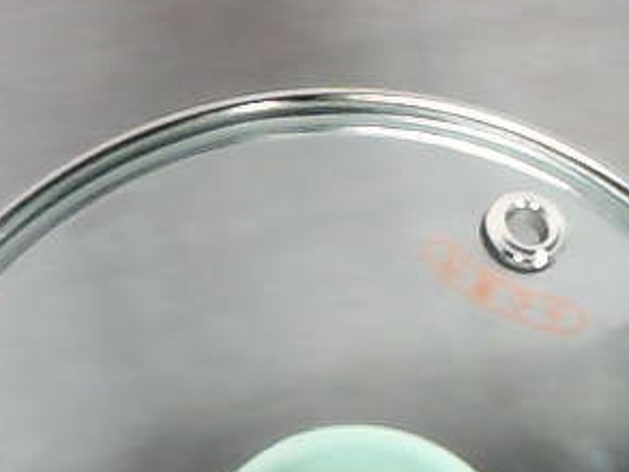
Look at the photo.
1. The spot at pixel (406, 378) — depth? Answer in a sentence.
Along the camera's viewing axis, the spot at pixel (406, 378) is 38.9 centimetres out.
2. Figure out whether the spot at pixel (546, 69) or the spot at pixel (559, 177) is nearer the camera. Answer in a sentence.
Of the spot at pixel (559, 177) and the spot at pixel (546, 69), the lower depth value goes to the spot at pixel (559, 177).
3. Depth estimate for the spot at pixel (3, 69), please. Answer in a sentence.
The distance between the lens and the spot at pixel (3, 69) is 42.5 centimetres.
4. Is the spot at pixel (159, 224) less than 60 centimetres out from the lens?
yes
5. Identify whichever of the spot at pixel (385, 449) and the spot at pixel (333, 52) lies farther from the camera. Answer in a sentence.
Ranking the spot at pixel (385, 449) and the spot at pixel (333, 52) by depth, the farther comes out as the spot at pixel (333, 52).
